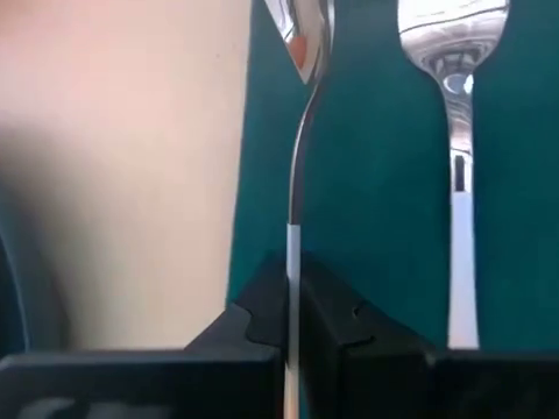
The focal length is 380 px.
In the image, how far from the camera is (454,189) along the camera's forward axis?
98 mm

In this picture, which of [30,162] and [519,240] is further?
[30,162]

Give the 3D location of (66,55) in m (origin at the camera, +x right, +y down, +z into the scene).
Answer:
(-0.086, -0.063, 0.147)

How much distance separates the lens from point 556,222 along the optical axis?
0.302 ft

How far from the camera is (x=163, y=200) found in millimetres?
134

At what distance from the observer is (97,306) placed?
144 millimetres

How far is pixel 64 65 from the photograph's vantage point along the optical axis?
0.485 ft

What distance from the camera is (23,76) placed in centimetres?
15.5

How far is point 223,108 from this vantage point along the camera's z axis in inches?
4.90

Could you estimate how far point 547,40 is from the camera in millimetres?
94

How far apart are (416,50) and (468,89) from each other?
17 millimetres

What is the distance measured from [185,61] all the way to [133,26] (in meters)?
0.028

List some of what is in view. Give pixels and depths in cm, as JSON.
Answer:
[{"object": "spoon", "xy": [296, 186], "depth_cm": 11.0}]

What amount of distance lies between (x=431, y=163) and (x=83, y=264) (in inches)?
5.15

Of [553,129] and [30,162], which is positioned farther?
[30,162]

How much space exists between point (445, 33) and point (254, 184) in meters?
0.065

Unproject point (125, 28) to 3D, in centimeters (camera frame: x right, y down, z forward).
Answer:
(-5.8, -6.8, 13.7)
